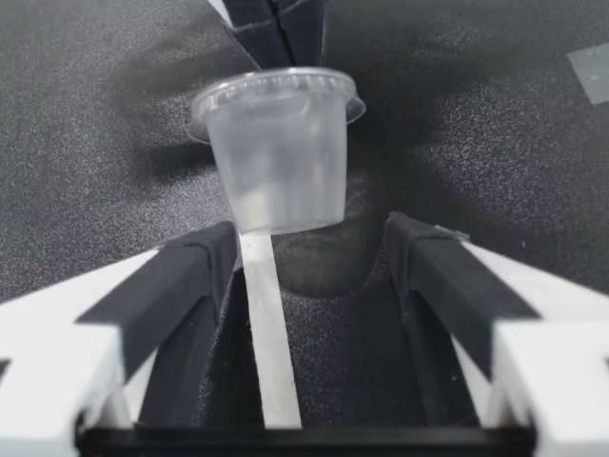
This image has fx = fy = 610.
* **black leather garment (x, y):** Black leather garment not visible
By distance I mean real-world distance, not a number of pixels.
* **Euclidean the spot at (374, 303)–the spot at (245, 84):** 6.7 centimeters
* **cup pixel:** (276, 151)
